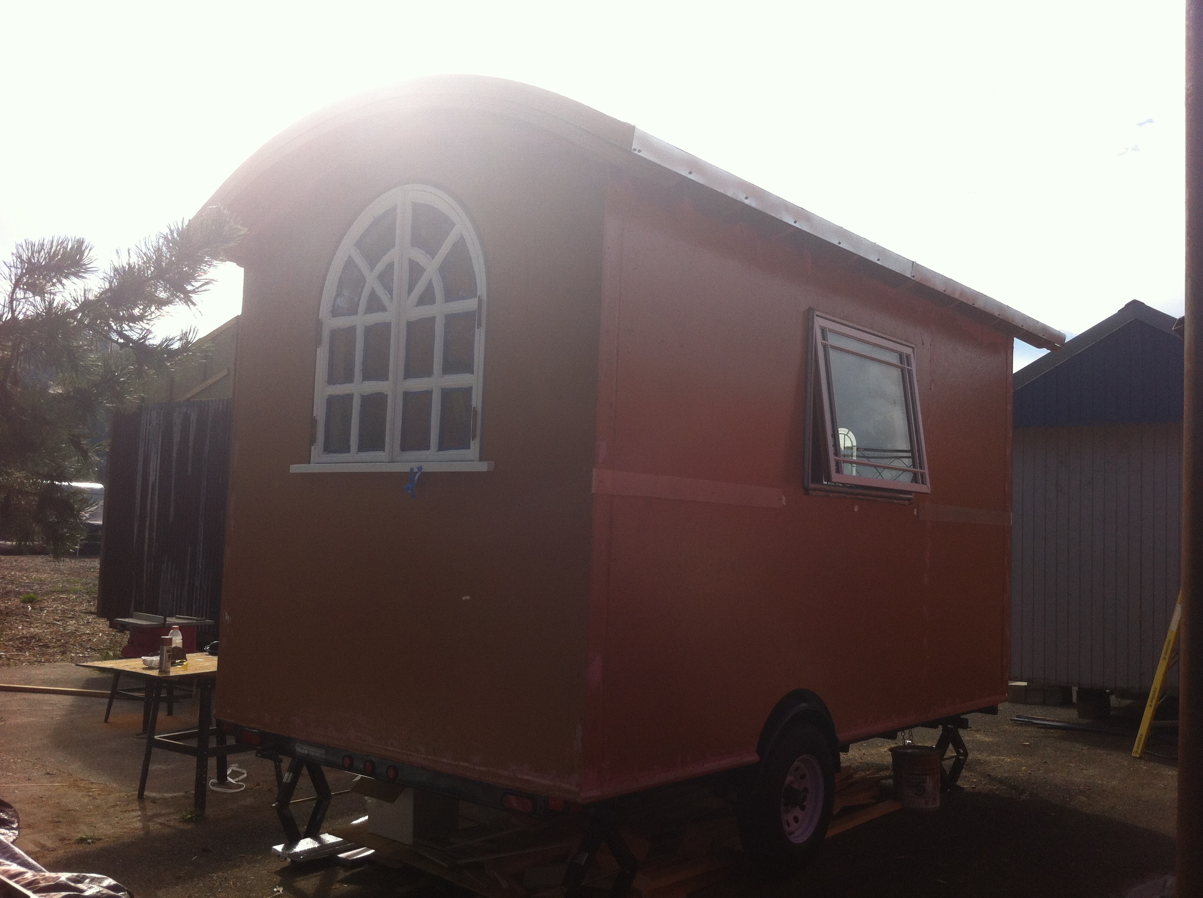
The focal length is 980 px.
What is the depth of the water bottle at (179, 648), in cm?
658.2
